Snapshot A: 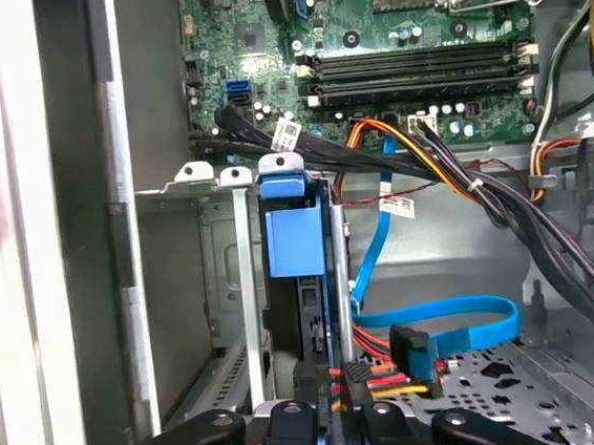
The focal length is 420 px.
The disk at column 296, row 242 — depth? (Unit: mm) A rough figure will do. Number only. 163
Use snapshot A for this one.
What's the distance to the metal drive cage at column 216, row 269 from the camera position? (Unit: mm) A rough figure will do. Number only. 324
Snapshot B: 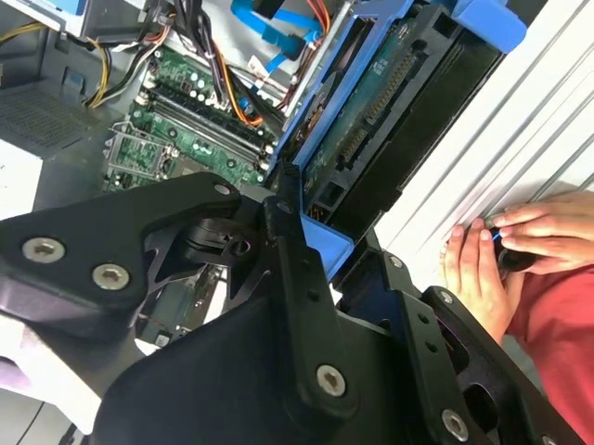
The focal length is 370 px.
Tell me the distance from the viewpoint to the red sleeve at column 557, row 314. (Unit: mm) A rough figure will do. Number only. 669
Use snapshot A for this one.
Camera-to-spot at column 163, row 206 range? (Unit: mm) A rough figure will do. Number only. 244
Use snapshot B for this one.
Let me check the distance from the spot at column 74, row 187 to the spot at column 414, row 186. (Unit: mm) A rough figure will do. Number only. 393
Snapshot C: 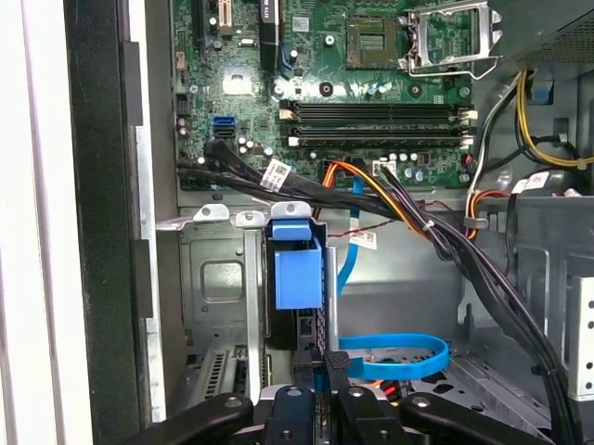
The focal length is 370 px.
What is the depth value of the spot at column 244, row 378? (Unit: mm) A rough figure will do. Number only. 259
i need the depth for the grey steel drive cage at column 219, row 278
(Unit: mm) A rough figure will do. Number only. 314
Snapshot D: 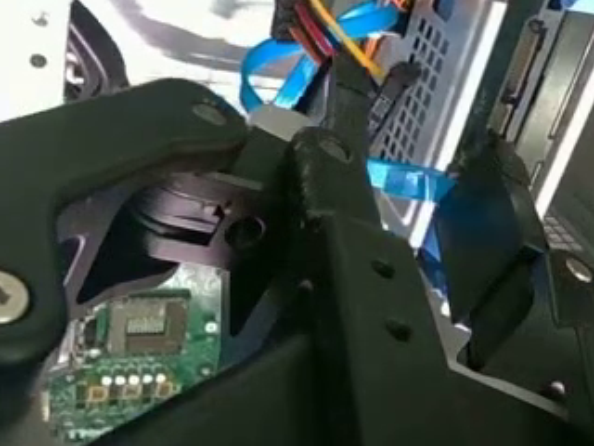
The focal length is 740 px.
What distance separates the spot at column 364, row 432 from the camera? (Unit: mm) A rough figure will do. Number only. 67
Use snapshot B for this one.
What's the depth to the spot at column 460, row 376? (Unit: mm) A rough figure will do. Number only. 102
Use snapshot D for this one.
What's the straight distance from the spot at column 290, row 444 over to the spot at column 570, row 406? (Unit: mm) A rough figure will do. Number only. 38
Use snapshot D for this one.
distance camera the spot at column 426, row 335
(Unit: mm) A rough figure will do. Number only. 83
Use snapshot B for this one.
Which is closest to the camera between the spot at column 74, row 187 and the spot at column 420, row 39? spot at column 420, row 39
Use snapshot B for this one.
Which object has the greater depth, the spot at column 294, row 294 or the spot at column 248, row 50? spot at column 248, row 50
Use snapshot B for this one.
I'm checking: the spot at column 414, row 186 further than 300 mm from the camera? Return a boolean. true
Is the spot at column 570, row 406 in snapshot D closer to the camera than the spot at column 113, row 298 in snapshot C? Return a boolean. true
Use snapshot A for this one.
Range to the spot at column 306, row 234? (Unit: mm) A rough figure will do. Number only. 162
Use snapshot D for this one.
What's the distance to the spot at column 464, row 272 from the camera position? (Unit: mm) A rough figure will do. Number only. 140
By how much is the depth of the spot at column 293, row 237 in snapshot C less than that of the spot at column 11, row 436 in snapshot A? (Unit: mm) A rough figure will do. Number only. 191
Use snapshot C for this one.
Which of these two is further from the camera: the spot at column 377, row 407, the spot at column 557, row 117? spot at column 557, row 117
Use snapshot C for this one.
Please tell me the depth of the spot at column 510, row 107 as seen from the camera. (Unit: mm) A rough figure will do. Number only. 317
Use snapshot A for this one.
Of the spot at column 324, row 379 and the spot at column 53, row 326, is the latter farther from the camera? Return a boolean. true
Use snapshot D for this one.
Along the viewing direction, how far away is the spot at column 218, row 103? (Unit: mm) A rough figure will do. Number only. 118
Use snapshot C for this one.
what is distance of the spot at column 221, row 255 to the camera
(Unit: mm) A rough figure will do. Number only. 314
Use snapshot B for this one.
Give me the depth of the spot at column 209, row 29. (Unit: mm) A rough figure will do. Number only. 320
